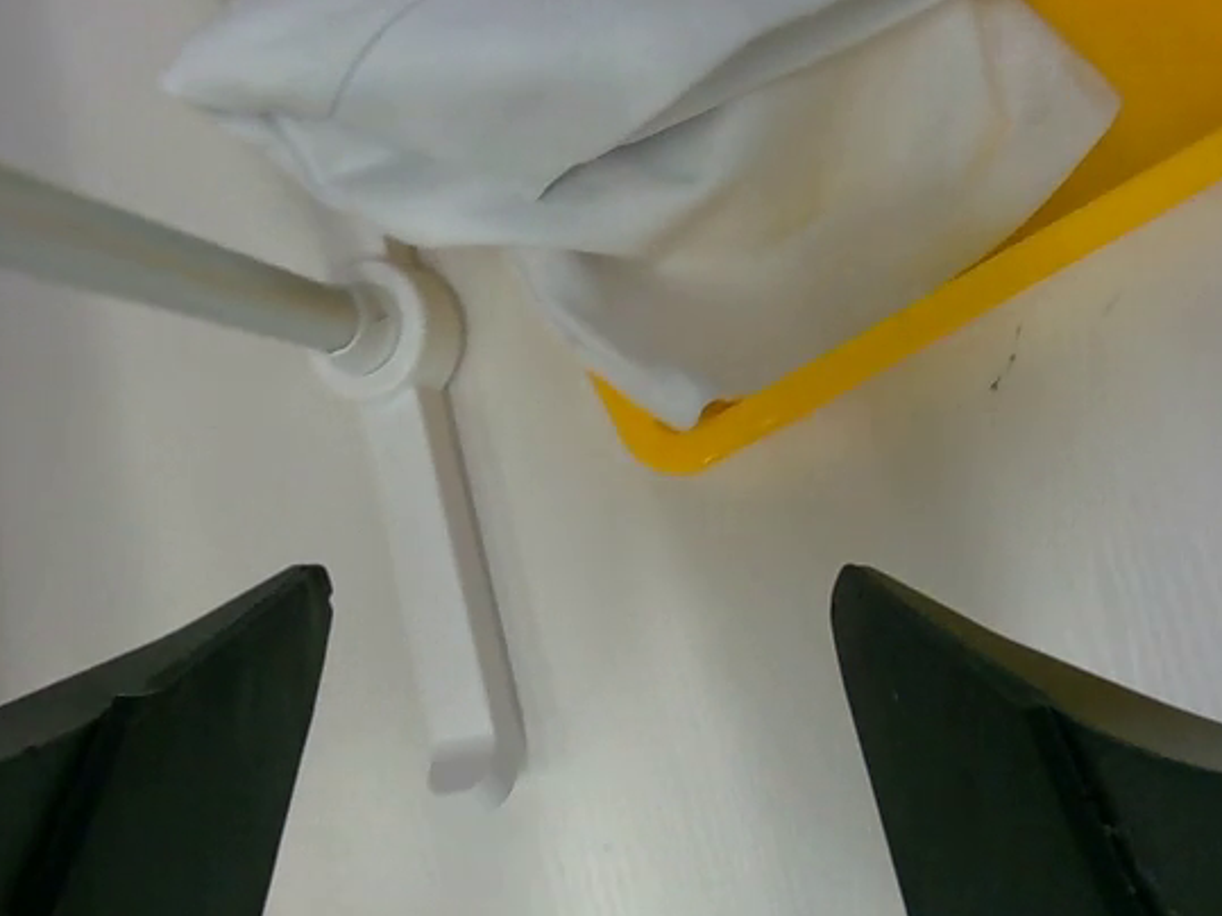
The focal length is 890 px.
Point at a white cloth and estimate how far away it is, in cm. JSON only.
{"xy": [649, 78], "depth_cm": 22.8}
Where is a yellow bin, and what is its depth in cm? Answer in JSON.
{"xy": [1125, 123], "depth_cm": 28.6}
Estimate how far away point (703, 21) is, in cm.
22.2
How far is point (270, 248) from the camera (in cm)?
39.5
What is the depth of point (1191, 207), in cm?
28.1
